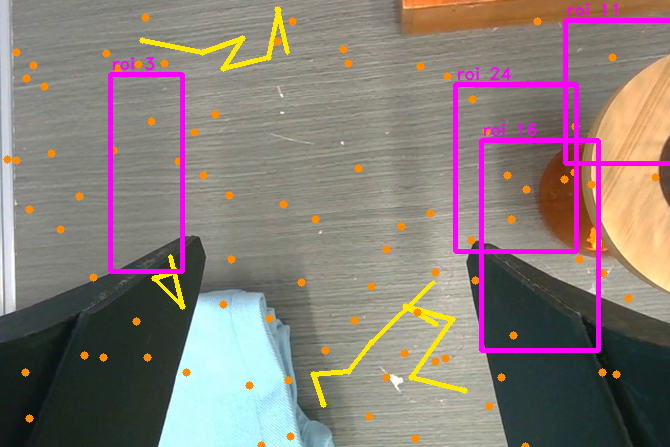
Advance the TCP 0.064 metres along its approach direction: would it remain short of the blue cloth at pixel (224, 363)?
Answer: No
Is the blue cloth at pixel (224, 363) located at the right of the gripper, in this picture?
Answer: No
